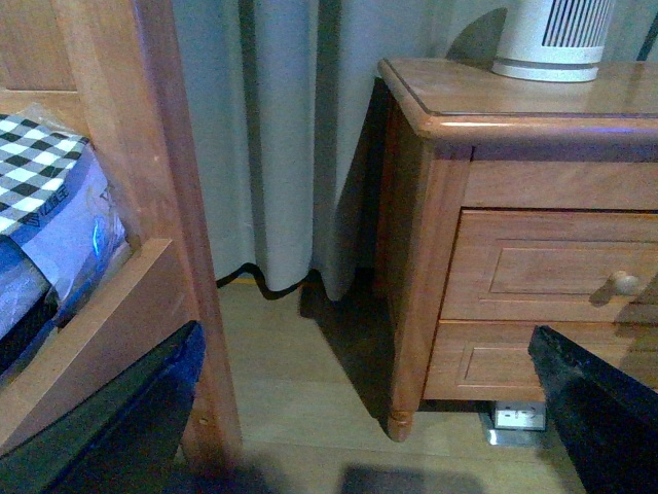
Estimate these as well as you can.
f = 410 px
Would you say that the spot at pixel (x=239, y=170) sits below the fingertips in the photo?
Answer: no
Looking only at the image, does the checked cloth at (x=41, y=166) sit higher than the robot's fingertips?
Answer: yes
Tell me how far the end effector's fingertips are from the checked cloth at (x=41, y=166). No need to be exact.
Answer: approx. 27 cm
